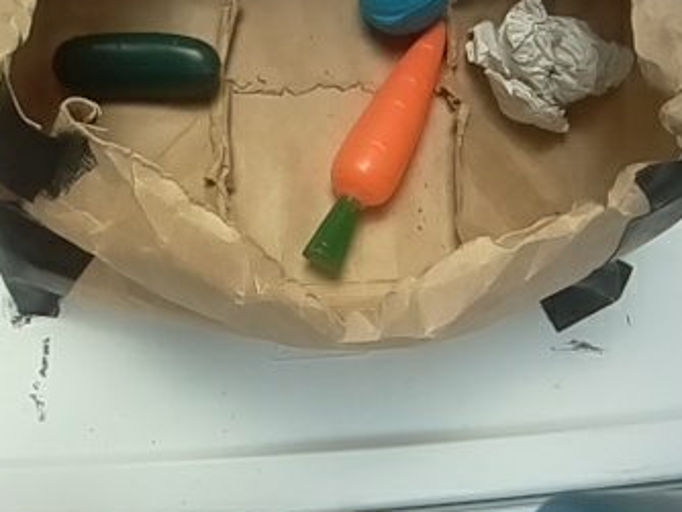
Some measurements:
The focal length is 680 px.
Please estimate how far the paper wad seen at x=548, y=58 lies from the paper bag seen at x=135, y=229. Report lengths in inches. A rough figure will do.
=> 7 inches
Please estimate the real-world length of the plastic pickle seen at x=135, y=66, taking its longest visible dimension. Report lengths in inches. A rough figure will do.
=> It comes to about 3 inches.
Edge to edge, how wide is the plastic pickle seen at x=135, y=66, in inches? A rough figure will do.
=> It measures about 1 inch.
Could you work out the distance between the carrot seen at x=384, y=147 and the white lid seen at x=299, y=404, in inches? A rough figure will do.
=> 4 inches or so.
